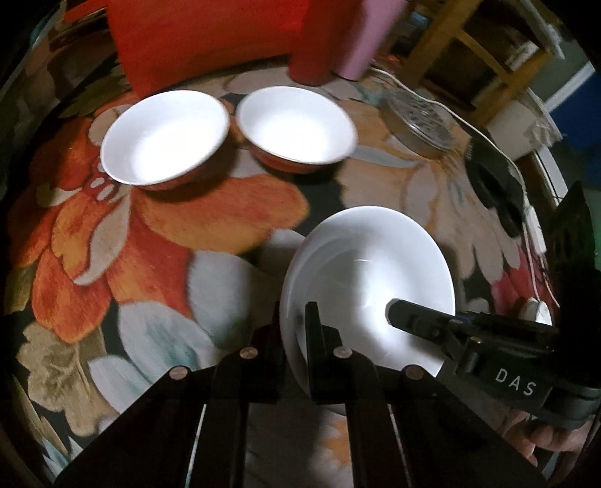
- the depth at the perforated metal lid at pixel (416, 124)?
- 26.4 centimetres.
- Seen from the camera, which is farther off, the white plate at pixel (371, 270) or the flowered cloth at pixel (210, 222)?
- The flowered cloth.
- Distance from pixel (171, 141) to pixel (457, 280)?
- 36.0 centimetres.
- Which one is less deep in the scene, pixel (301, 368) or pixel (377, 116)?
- Pixel (301, 368).
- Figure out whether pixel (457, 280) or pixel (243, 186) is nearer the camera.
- Pixel (243, 186).
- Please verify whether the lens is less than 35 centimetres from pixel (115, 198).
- Yes.
